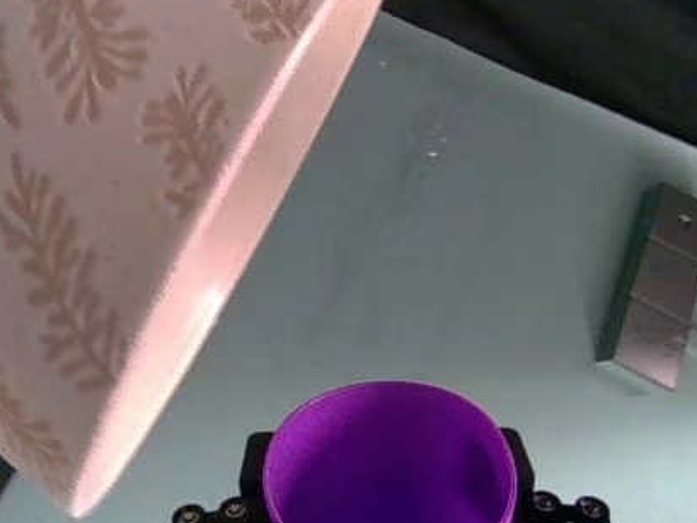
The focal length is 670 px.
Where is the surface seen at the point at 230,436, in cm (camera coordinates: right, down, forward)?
(-12.5, 18.5, 72.4)

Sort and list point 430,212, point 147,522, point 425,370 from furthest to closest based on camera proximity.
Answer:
point 430,212 → point 425,370 → point 147,522

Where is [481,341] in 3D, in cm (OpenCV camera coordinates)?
(15.8, 9.4, 81.0)

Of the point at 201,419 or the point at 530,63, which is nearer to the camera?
the point at 201,419

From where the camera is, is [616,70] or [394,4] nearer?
[394,4]

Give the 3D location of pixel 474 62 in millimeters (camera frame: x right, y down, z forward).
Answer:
(174, -275, 909)

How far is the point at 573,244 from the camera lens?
0.871 meters

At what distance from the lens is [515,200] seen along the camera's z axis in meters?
0.868

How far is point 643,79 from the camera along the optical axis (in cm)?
85.3

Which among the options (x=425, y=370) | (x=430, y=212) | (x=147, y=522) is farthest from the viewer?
(x=430, y=212)

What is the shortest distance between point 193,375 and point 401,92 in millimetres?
442

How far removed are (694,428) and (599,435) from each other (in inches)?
5.24

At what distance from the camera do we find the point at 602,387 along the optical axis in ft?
2.732

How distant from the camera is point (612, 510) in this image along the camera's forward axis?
2.627 ft

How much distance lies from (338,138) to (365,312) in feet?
0.727

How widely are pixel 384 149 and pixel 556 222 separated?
24.4 cm

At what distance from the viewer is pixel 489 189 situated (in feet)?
2.834

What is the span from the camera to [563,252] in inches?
34.02

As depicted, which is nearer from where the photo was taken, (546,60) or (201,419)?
(201,419)

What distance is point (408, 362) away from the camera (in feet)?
2.576

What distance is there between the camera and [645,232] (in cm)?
87.3

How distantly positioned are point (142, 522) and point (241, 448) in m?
0.118

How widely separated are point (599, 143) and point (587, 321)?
251 mm
